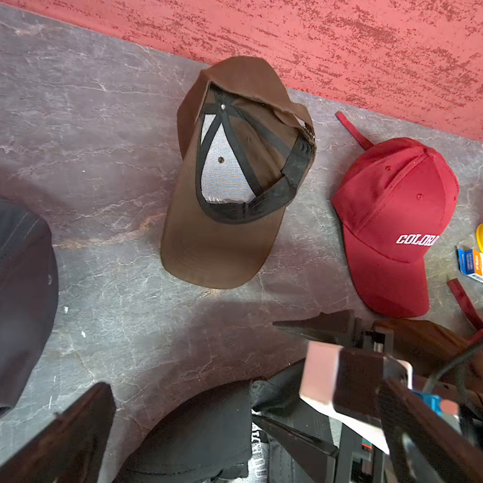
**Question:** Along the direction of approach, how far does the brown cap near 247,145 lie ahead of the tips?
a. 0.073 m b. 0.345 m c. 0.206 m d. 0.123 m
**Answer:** b

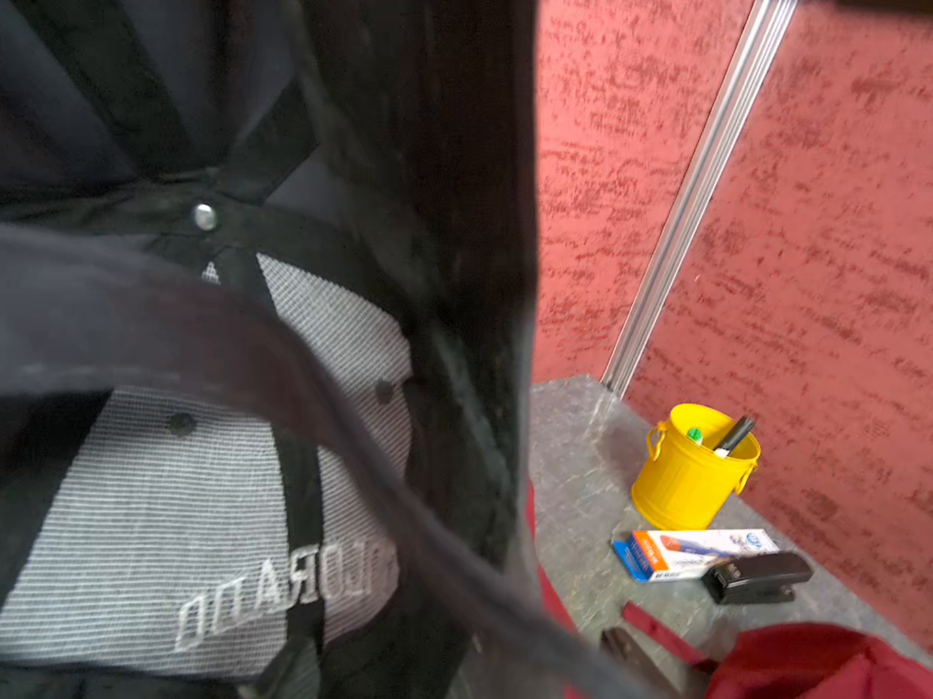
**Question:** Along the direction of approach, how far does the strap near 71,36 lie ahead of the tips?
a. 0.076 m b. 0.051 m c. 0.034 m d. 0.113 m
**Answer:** a

